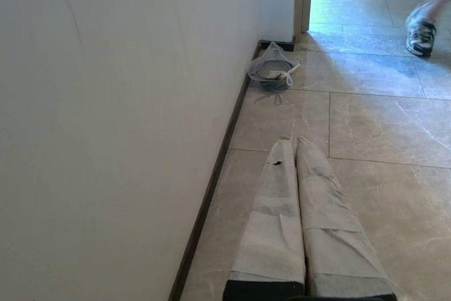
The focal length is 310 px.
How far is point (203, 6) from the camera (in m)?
0.792
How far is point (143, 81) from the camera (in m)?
0.546
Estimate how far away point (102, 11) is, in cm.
42.2
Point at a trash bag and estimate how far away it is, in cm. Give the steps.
Position in the image: (271, 69)
Endpoints: (262, 87), (284, 54)
Span in pixels = √((284 − 262)² + (87 − 54)²) = 40 px
Real span ≈ 17.3 cm
Depth = focal length × real span ÷ span in pixels = 310 × 17.3 ÷ 40 = 134.1 cm
